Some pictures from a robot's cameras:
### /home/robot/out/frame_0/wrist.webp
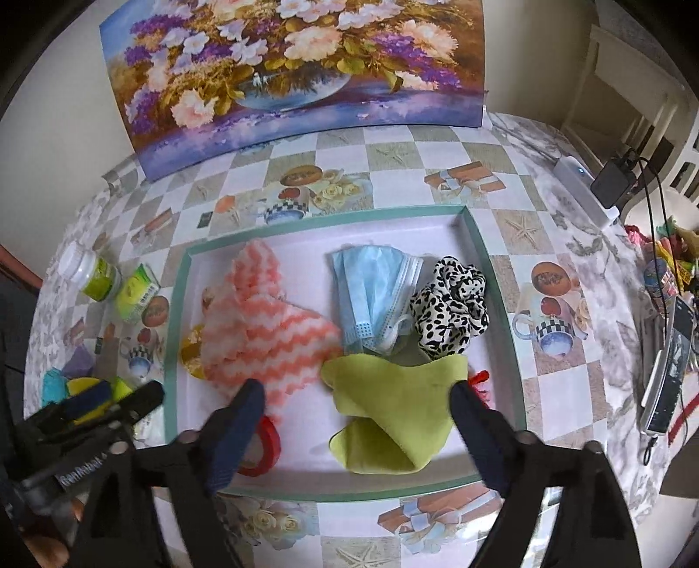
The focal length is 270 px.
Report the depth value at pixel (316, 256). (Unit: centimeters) Somewhere near 25.2 cm.
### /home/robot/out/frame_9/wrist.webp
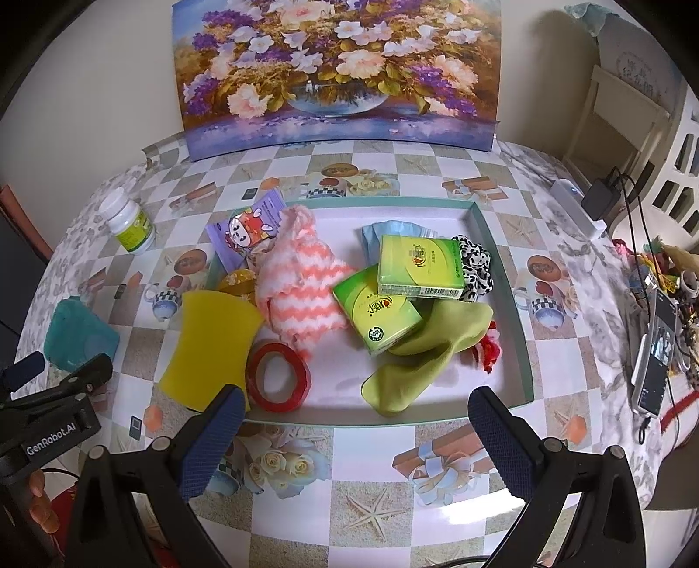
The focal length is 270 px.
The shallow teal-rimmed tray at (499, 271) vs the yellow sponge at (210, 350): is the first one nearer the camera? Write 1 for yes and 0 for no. 0
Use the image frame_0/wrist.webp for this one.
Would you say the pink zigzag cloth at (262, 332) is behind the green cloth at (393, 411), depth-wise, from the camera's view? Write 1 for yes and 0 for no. 1
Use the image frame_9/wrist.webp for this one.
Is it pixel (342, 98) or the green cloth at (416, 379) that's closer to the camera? The green cloth at (416, 379) is nearer the lens.
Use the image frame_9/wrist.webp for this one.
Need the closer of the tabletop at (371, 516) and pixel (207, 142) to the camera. The tabletop at (371, 516).
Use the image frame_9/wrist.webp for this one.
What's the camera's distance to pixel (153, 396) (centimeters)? It's about 21.4 cm away.
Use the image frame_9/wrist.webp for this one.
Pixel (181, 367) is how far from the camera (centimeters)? I'd estimate 17.0 cm.
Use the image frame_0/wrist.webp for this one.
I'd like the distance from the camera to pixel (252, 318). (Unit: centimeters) Its depth is about 17.0 cm.
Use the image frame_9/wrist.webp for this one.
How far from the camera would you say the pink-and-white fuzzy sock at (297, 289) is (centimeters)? Around 20.5 cm.
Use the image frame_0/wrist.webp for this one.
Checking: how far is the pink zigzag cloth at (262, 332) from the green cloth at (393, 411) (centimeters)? Estimated: 10.1 cm.
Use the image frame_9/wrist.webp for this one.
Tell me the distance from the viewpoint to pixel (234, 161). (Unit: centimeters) Roughly 40.0 cm.
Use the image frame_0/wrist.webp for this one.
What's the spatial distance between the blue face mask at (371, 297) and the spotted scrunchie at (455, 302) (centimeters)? Straight line: 6.4 cm.
